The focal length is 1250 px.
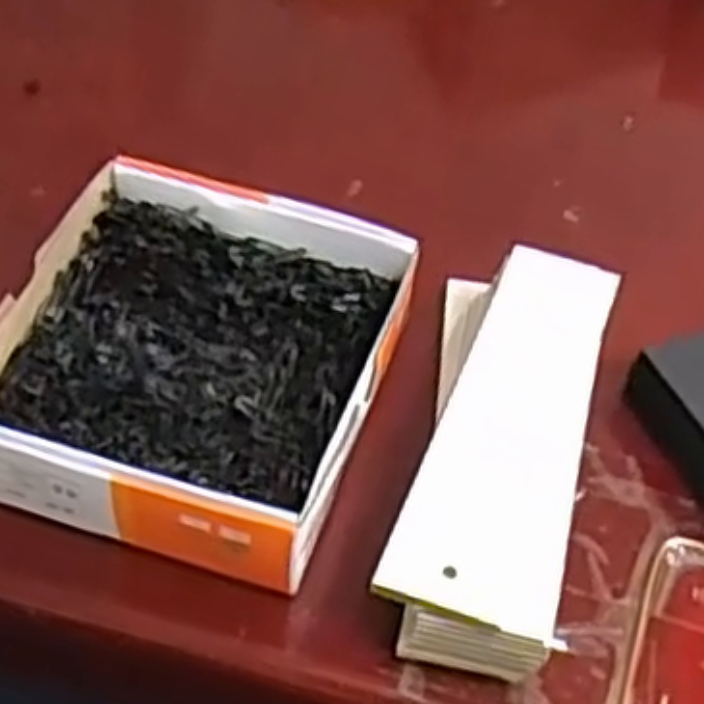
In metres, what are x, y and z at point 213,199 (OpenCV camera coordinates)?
(-0.041, -0.045, 0.374)

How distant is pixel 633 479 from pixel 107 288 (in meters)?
0.161

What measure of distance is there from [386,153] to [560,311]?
0.195m

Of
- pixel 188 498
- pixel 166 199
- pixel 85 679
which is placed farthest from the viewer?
pixel 85 679

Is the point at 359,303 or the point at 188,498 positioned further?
the point at 359,303

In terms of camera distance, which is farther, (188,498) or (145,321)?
(145,321)

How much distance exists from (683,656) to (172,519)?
13.5 centimetres

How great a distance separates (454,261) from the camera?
1.355 ft

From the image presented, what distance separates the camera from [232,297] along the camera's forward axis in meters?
0.365

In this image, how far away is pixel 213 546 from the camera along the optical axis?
1.001 feet

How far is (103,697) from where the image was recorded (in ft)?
3.360

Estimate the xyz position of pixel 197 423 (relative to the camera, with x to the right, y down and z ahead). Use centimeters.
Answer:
(-4.2, 1.9, 33.8)

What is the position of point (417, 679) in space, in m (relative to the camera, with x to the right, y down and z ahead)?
(0.016, 0.081, 0.305)

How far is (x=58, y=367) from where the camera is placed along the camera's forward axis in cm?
34.3

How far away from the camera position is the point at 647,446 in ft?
1.190

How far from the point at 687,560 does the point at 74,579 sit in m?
0.165

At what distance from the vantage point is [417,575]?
29.3cm

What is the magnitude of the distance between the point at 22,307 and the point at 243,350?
6.2 cm

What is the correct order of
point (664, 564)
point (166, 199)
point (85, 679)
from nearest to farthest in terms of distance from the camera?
point (664, 564) → point (166, 199) → point (85, 679)

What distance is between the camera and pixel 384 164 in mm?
521

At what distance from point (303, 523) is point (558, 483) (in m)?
0.069

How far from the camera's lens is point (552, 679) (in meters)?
0.308

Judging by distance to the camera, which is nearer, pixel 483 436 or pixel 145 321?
pixel 483 436
